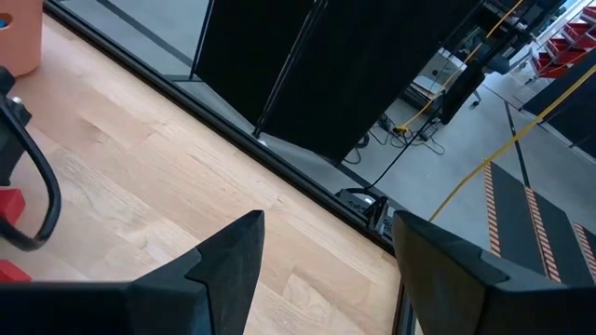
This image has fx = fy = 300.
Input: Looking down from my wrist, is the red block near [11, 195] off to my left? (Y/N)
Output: Y
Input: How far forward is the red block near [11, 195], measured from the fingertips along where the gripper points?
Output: 6.0 inches
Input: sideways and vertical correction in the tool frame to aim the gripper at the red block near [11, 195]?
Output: left 11.0 inches / down 2.5 inches
